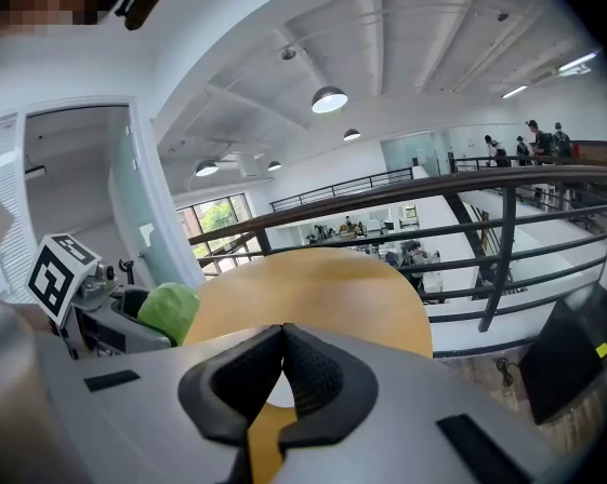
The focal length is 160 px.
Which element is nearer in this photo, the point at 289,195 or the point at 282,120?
the point at 282,120

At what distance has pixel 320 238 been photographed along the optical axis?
639.5 centimetres

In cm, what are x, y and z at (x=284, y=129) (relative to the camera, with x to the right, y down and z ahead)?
(-58.5, -379.4, 480.8)

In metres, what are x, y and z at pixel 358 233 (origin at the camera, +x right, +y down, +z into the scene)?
(1.973, -0.288, 5.745)

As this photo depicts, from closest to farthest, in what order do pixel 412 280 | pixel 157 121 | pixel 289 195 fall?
pixel 157 121 → pixel 412 280 → pixel 289 195

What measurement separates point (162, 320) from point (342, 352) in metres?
0.170

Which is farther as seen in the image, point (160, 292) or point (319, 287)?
point (319, 287)

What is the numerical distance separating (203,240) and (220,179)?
13.871 feet

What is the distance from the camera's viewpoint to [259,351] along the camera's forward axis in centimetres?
7.5

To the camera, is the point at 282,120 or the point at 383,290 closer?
the point at 383,290

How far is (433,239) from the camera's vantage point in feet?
12.642

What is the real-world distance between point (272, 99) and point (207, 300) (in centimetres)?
466.6

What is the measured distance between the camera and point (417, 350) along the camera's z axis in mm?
243

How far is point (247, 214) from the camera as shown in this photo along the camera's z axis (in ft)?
21.582

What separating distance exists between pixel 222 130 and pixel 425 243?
21.380ft

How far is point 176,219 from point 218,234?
403mm

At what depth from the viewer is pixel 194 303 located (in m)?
0.165

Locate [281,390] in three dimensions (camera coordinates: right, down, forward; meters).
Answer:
(-0.032, 0.265, 0.230)

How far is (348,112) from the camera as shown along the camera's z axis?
15.503ft

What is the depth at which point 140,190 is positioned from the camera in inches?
37.62

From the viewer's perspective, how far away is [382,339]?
293 mm

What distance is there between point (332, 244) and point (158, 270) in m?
1.737

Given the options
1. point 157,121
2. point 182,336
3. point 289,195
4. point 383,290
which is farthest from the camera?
point 289,195
